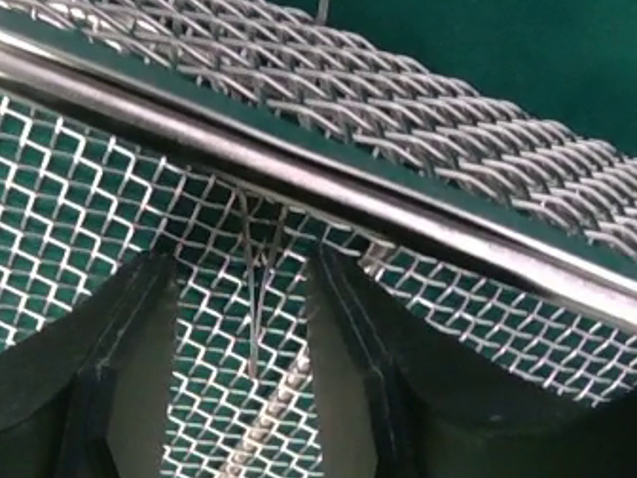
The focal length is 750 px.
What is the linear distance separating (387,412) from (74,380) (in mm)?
33

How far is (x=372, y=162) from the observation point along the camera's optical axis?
7.0 cm

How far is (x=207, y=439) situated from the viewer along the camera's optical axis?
184mm

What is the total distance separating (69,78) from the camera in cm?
6.0

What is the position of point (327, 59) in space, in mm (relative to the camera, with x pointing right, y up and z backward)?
(1, 25, -104)

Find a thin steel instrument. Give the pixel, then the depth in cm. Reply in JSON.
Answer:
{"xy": [251, 281], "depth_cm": 15.4}

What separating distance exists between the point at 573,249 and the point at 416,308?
92 mm

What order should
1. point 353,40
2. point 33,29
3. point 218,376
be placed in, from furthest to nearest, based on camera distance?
1. point 218,376
2. point 353,40
3. point 33,29

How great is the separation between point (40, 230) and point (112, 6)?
0.072 m

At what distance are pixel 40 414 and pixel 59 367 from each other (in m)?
0.020

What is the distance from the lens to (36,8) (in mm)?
65

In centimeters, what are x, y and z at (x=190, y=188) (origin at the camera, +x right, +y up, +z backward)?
(-2.4, 0.9, -13.9)

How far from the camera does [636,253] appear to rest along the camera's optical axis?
0.283ft

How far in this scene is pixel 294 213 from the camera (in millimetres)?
148

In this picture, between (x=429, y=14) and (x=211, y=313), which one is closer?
(x=429, y=14)

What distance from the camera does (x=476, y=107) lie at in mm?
121

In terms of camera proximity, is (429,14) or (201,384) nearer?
(429,14)

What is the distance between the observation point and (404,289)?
0.164m
